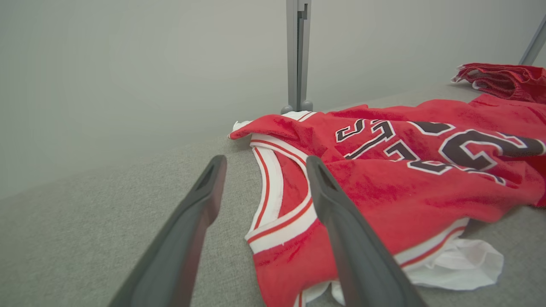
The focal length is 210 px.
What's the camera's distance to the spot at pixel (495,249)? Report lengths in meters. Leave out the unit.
0.151
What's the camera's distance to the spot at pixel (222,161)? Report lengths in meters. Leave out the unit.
0.097
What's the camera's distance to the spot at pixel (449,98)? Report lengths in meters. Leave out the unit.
0.355
